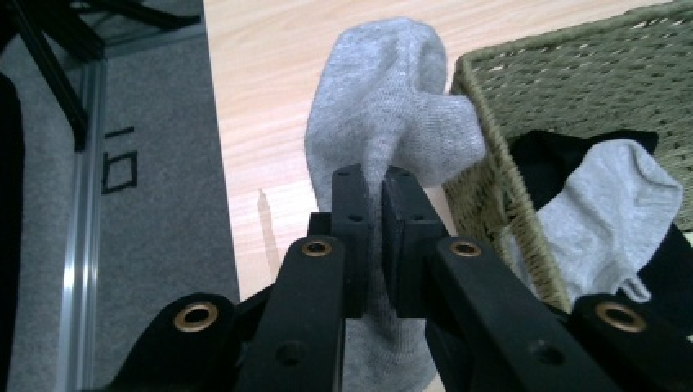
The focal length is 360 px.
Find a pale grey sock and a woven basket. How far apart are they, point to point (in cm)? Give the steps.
Pale grey sock: pixel (607, 218), depth ≈ 22.1 cm
Woven basket: pixel (590, 79), depth ≈ 24.0 cm
Offset in the image plane ≈ 9.4 cm
Depth offset = 24.0 - 22.1 = 1.9 cm
Straight-line distance = √(offset in the image plane² + depth offset²) = √(9.4² + 1.9²) = 9.6 cm
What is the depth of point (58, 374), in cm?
88.3
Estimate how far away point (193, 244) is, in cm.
96.0
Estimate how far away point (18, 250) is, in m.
1.003
